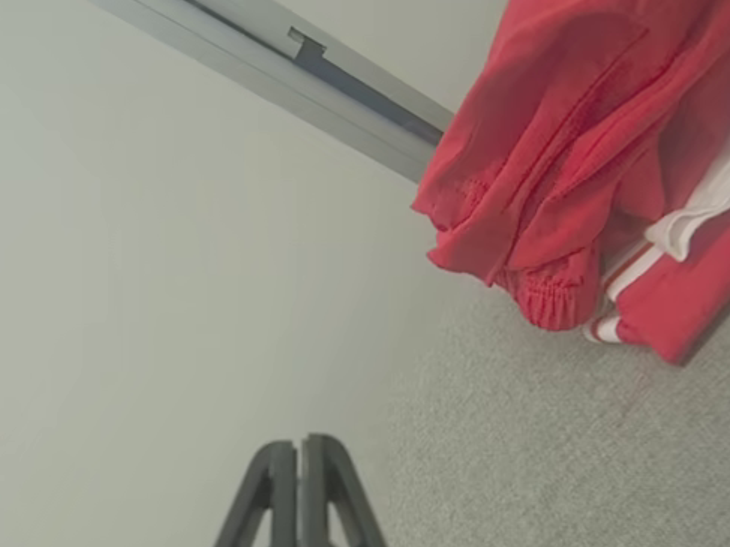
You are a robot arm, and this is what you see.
Input: The spot at x=490, y=477 — depth? Measure in centimetres. Round it. Just the number.
Output: 29
Input: The spot at x=649, y=399 — depth? Measure in centimetres. Round it. Just the number.
Output: 23
Input: The spot at x=652, y=18 — depth? Measure in centimetres. Round it. Just the number.
Output: 21
Input: The spot at x=513, y=498 — depth? Measure in centimetres. Round it. Just the number.
Output: 27
Input: The spot at x=645, y=81 — depth? Measure in centimetres. Round it. Just the number.
Output: 23
